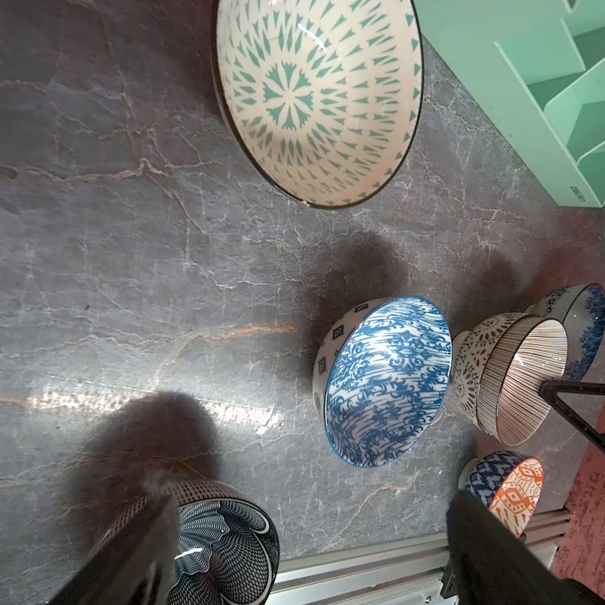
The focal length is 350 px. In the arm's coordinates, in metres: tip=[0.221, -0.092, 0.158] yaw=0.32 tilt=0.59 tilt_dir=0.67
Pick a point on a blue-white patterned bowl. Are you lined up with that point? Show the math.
Blue-white patterned bowl: at (383, 361)
Spot straight below the gripper: (183, 339)
Gap right in the image ≈ 0.154 m
Gap up in the image ≈ -0.045 m
Image right, in the arm's axes = (cos(yaw), sin(yaw)) = (cos(0.32), sin(0.32)) = (0.949, 0.315)
Image up, in the arm's axes = (-sin(yaw), cos(yaw)) = (-0.315, 0.949)
Move = gap right × image right + gap up × image up = 0.154 × (0.949, 0.315) + (-0.045) × (-0.315, 0.949) = (0.160, 0.006) m
Goal = tip + move = (0.221, -0.092) + (0.160, 0.006) = (0.381, -0.086) m
Length of the move = √(0.160² + 0.006²) = 0.160 m
Lined up (within 0.02 m)? 0.160 ≥ 0.02, so no
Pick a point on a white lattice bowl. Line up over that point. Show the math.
White lattice bowl: at (316, 63)
Spot straight below the gripper: (183, 339)
Gap right in the image ≈ 0.090 m
Gap up in the image ≈ 0.149 m
Image right, in the arm's axes = (cos(yaw), sin(yaw)) = (cos(0.32), sin(0.32)) = (0.949, 0.315)
Image up, in the arm's axes = (-sin(yaw), cos(yaw)) = (-0.315, 0.949)
Move = gap right × image right + gap up × image up = 0.090 × (0.949, 0.315) + 0.149 × (-0.315, 0.949) = (0.038, 0.170) m
Goal = tip + move = (0.221, -0.092) + (0.038, 0.170) = (0.259, 0.078) m
Length of the move = √(0.038² + 0.170²) = 0.174 m
Lined up before the move (within 0.02 m)? 0.174 ≥ 0.02, so no
